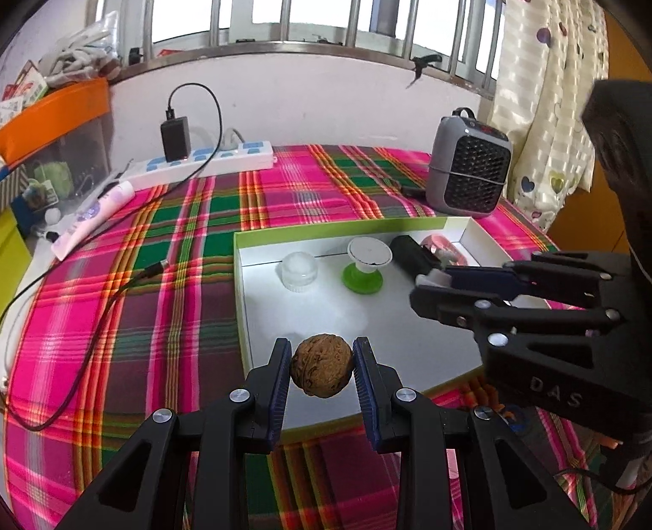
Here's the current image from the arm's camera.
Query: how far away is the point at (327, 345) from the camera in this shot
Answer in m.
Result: 0.108 meters
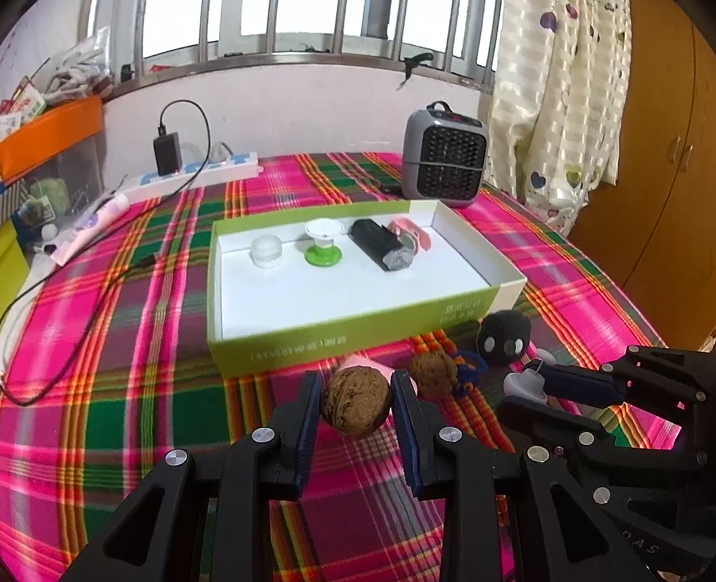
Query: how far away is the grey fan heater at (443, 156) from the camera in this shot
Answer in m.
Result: 0.329 meters
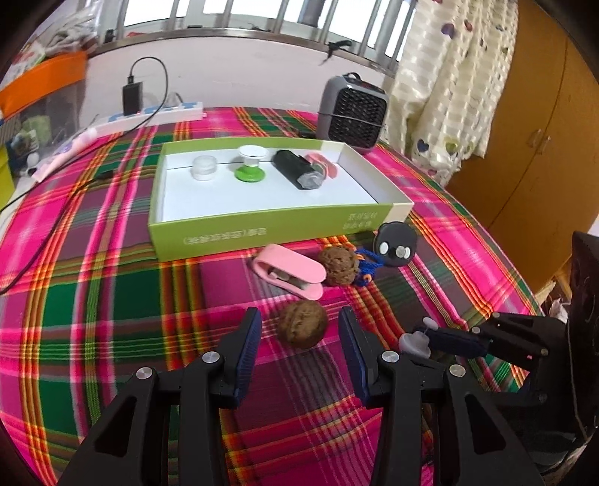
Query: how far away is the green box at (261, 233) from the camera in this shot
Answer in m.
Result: 0.164 meters
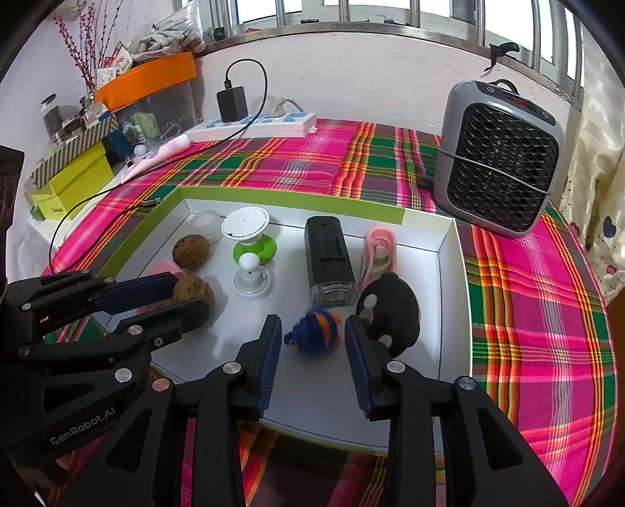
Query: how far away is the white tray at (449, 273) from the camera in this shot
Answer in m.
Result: 0.137 meters
